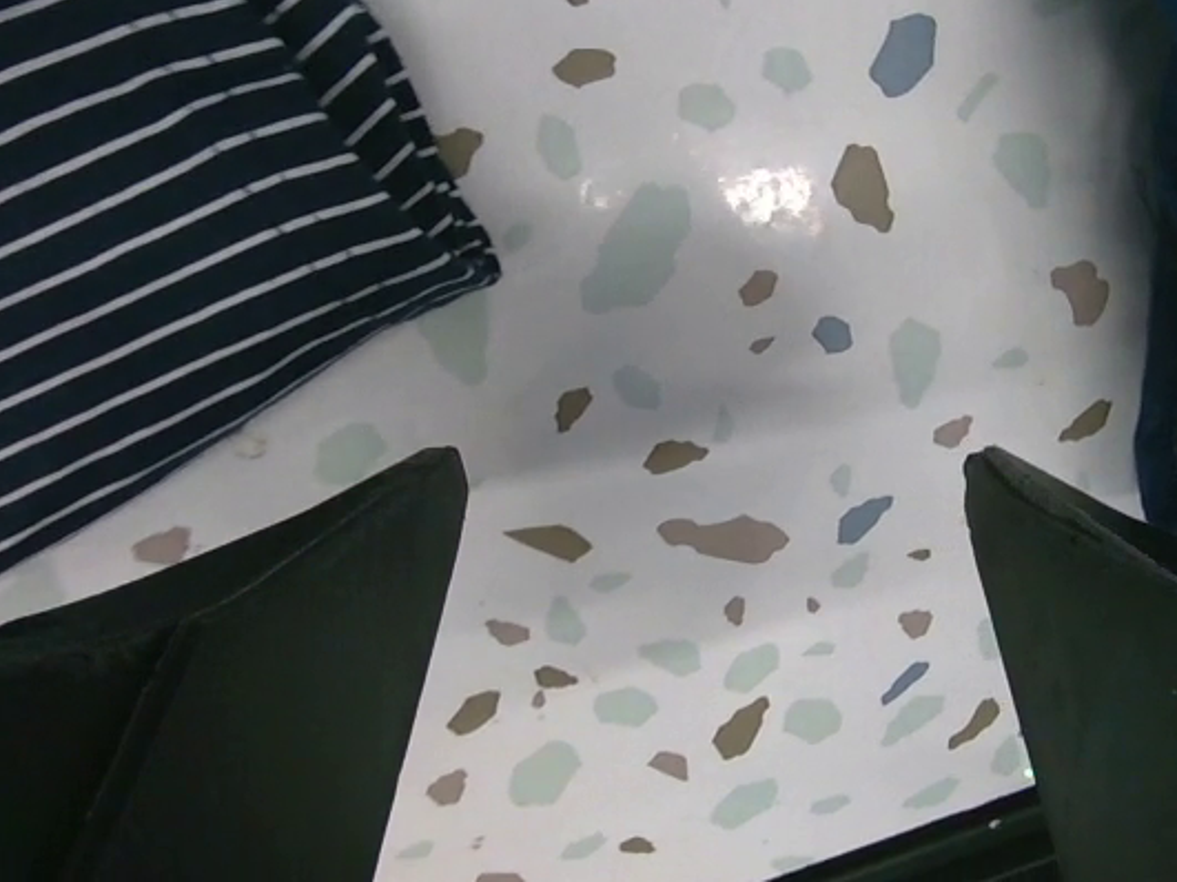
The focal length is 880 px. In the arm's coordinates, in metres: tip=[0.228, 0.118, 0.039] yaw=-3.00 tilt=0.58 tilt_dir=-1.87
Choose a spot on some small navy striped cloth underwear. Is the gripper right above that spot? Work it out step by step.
Small navy striped cloth underwear: pixel (224, 200)
Going straight down, the gripper lands at: (667, 397)
Offset right in the image ≈ -0.071 m
Offset up in the image ≈ 0.047 m
Image right, in the arm's axes = (cos(yaw), sin(yaw)) = (cos(-3.00), sin(-3.00)) = (-0.990, -0.141)
Image up, in the arm's axes = (-sin(yaw), cos(yaw)) = (0.141, -0.990)
Move = offset right × image right + offset up × image up = -0.071 × (-0.990, -0.141) + 0.047 × (0.141, -0.990) = (0.077, -0.037) m
Goal = tip + move = (0.228, 0.118) + (0.077, -0.037) = (0.305, 0.081) m
Distance to move = √(0.077² + (-0.037)²) = 0.085 m
Lined up (within 0.02 m)? 0.085 ≥ 0.02, so no
